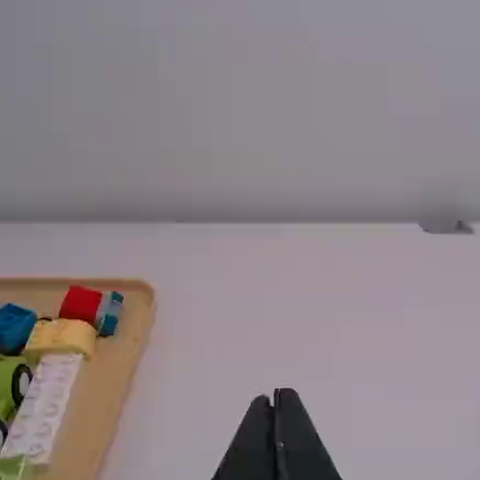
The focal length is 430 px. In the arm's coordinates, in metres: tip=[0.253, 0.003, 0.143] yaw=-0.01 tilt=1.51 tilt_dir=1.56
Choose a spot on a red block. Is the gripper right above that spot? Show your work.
Red block: at (80, 306)
Going straight down, the gripper lands: below the image
Offset right in the image ~ -0.167 m
Offset up in the image ~ 0.241 m
Image right, in the arm's axes = (cos(yaw), sin(yaw)) = (cos(-0.01), sin(-0.01)) = (1.000, -0.010)
Image up, in the arm's axes = (-sin(yaw), cos(yaw)) = (0.010, 1.000)
Move = offset right * image right + offset up * image up = -0.167 * (1.000, -0.010) + 0.241 * (0.010, 1.000) = (-0.165, 0.243) m
New position = tip + move = (0.253, 0.003) + (-0.165, 0.243) = (0.088, 0.246) m
Length of the move = sqrt((-0.165)**2 + 0.243**2) = 0.294 m
Lined up (within 0.02 m)? 0.294 >= 0.02, so no
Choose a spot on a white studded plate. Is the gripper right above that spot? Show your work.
White studded plate: at (44, 405)
Going straight down, the gripper lands: below the image
Offset right in the image ~ -0.160 m
Offset up in the image ~ 0.147 m
Image right, in the arm's axes = (cos(yaw), sin(yaw)) = (cos(-0.01), sin(-0.01)) = (1.000, -0.010)
Image up, in the arm's axes = (-sin(yaw), cos(yaw)) = (0.010, 1.000)
Move = offset right * image right + offset up * image up = -0.160 * (1.000, -0.010) + 0.147 * (0.010, 1.000) = (-0.159, 0.149) m
New position = tip + move = (0.253, 0.003) + (-0.159, 0.149) = (0.094, 0.152) m
Length of the move = sqrt((-0.159)**2 + 0.149**2) = 0.218 m
Lined up (within 0.02 m)? 0.218 >= 0.02, so no
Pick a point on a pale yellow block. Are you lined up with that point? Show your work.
Pale yellow block: at (61, 339)
Going straight down, the gripper lands: below the image
Offset right in the image ~ -0.170 m
Offset up in the image ~ 0.205 m
Image right, in the arm's axes = (cos(yaw), sin(yaw)) = (cos(-0.01), sin(-0.01)) = (1.000, -0.010)
Image up, in the arm's axes = (-sin(yaw), cos(yaw)) = (0.010, 1.000)
Move = offset right * image right + offset up * image up = -0.170 * (1.000, -0.010) + 0.205 * (0.010, 1.000) = (-0.168, 0.207) m
New position = tip + move = (0.253, 0.003) + (-0.168, 0.207) = (0.085, 0.210) m
Length of the move = sqrt((-0.168)**2 + 0.207**2) = 0.267 m
Lined up (within 0.02 m)? 0.267 >= 0.02, so no
